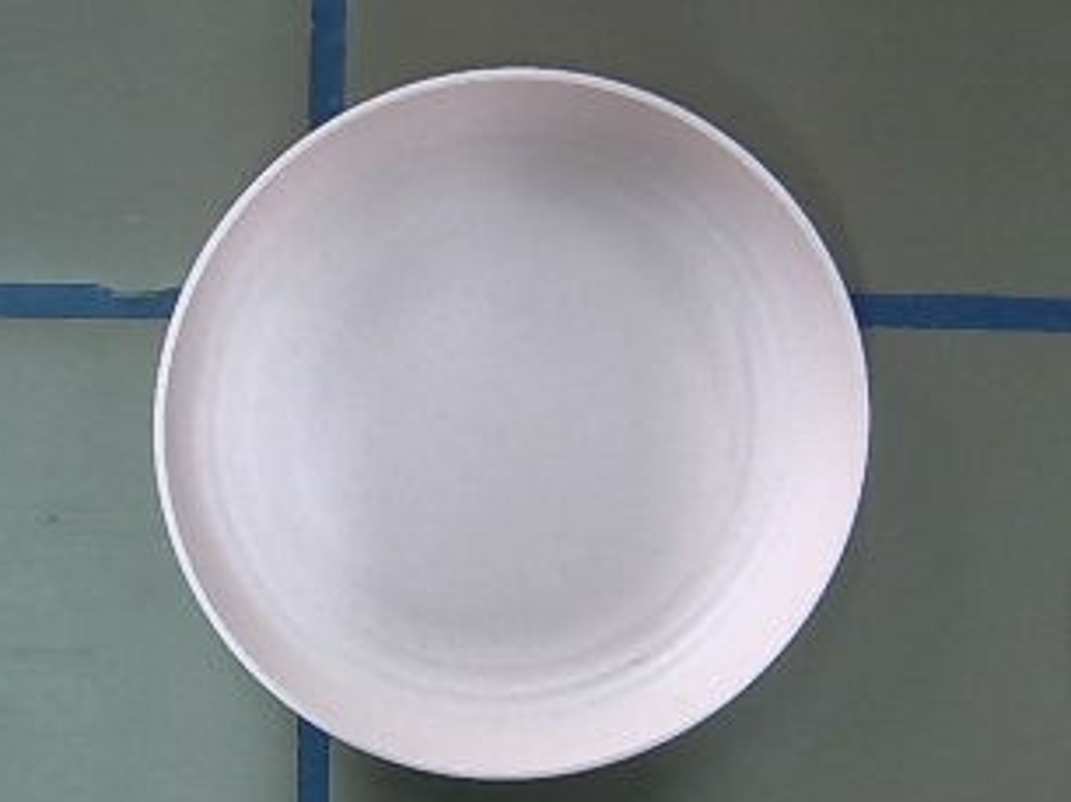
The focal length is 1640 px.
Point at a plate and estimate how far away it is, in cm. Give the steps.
Pixel: (516, 418)
Endpoints: (155, 423), (869, 423)
Size in pixels = 869 - 155 = 714 px
Physical size: about 19.5 cm
Distance from the camera = focal length * physical size / size in pixels = 1640 * 19.5 / 714 = 44.8 cm
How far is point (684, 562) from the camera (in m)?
0.472
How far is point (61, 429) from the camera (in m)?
0.477
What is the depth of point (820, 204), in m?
0.465
